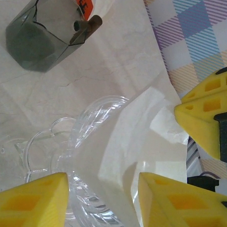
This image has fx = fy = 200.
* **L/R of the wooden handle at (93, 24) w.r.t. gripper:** left
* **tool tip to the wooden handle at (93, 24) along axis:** 27.3 cm
